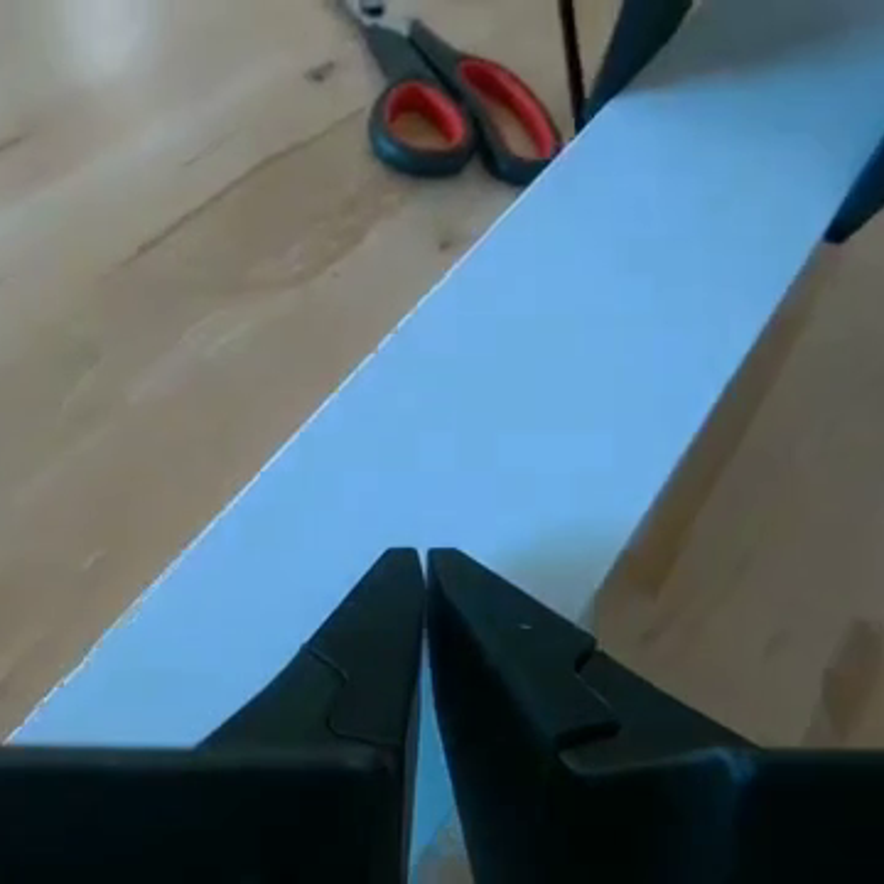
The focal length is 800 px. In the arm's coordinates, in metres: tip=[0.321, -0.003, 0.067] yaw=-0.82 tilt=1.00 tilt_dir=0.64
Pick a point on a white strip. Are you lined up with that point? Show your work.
White strip: pixel (494, 443)
Where the gripper would land, going straight down: (331, 751)
Error right in the image ≈ 0.011 m
Error up in the image ≈ 0.022 m
Image right, in the arm's axes = (cos(yaw), sin(yaw)) = (cos(-0.82), sin(-0.82)) = (0.682, -0.731)
Image up, in the arm's axes = (-sin(yaw), cos(yaw)) = (0.731, 0.682)
Move = error right × image right + error up × image up = 0.011 × (0.682, -0.731) + 0.022 × (0.731, 0.682) = (0.024, 0.007) m
Goal = tip + move = (0.321, -0.003) + (0.024, 0.007) = (0.345, 0.004) m
Distance to move = √(0.024² + 0.007²) = 0.025 m
Lined up (within 0.02 m)? 0.025 ≥ 0.02, so no
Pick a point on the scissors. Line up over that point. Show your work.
Scissors: pixel (455, 109)
Where the gripper would land, going straight down: (331, 751)
Error right in the image ≈ 0.039 m
Error up in the image ≈ 0.228 m
Image right, in the arm's axes = (cos(yaw), sin(yaw)) = (cos(-0.82), sin(-0.82)) = (0.682, -0.731)
Image up, in the arm's axes = (-sin(yaw), cos(yaw)) = (0.731, 0.682)
Move = error right × image right + error up × image up = 0.039 × (0.682, -0.731) + 0.228 × (0.731, 0.682) = (0.193, 0.127) m
Goal = tip + move = (0.321, -0.003) + (0.193, 0.127) = (0.514, 0.124) m
Distance to move = √(0.193² + 0.127²) = 0.231 m
Already lined up (within 0.02 m)? 0.231 ≥ 0.02, so no
